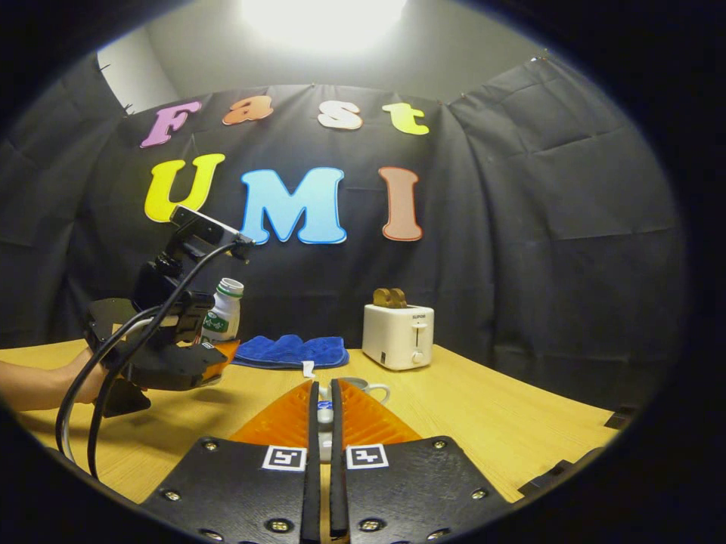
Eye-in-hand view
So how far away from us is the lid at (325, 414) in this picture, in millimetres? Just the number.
92

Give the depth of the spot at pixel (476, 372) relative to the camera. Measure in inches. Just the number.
18.1

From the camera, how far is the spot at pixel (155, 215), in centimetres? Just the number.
61.6

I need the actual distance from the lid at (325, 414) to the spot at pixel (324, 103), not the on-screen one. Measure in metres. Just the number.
1.332

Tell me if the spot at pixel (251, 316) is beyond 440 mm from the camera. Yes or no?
yes

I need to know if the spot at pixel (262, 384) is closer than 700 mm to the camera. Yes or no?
yes

